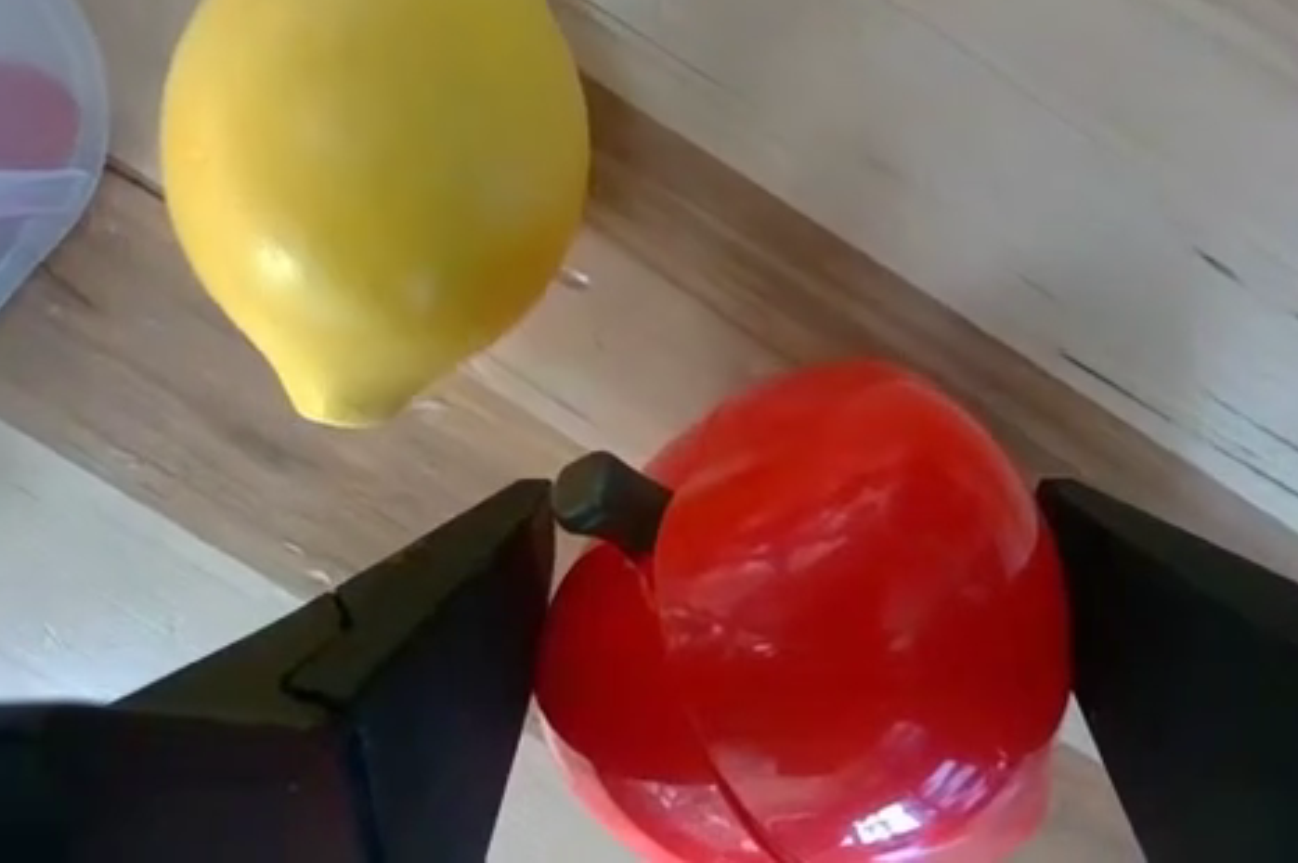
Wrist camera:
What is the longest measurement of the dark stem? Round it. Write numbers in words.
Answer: One centimetre
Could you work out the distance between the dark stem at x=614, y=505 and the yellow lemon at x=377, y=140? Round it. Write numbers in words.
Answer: Four centimetres
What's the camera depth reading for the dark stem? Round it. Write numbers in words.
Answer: Nine centimetres
